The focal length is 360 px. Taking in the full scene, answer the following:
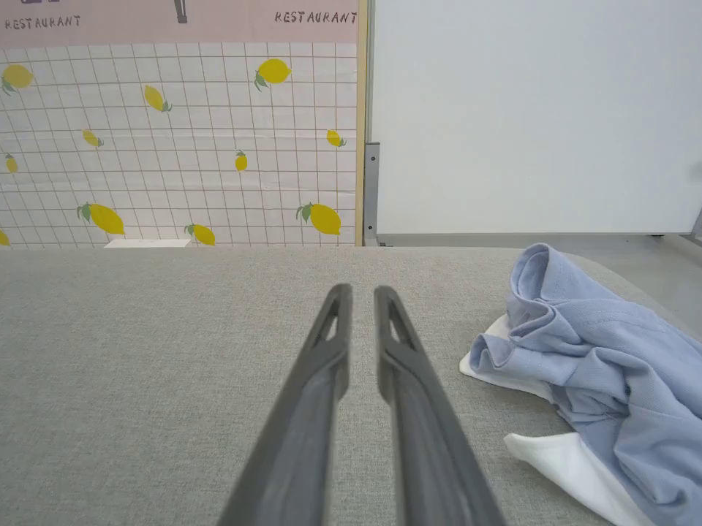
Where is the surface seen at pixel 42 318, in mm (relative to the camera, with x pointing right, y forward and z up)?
(-278, 318, -50)

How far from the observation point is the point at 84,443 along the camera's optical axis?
216 millimetres

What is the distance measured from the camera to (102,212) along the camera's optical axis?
0.93 meters

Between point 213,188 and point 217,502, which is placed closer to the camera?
point 217,502

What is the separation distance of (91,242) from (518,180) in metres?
1.21

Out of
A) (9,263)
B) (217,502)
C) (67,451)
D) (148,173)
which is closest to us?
(217,502)

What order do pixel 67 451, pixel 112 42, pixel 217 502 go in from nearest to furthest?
pixel 217 502 → pixel 67 451 → pixel 112 42

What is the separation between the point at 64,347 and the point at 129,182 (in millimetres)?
743

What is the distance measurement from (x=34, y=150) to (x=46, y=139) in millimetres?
47

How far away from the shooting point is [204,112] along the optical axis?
32.37 inches

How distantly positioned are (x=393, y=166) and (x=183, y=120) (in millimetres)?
543

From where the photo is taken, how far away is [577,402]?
0.22 m

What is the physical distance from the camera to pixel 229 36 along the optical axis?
2.463ft

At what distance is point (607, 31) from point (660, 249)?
2.786 feet

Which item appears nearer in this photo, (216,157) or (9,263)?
(9,263)

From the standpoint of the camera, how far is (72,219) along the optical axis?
3.086 feet

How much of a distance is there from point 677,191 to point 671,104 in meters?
0.27

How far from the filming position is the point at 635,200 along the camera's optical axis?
1.09 m

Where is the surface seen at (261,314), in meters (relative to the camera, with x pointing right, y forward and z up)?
(-0.080, 0.327, -0.047)

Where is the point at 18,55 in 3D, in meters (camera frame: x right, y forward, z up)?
(-0.723, 0.749, 0.454)

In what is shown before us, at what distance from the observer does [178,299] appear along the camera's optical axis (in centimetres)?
34.6

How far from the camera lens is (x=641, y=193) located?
1077mm

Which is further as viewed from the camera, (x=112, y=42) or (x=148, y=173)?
(x=148, y=173)
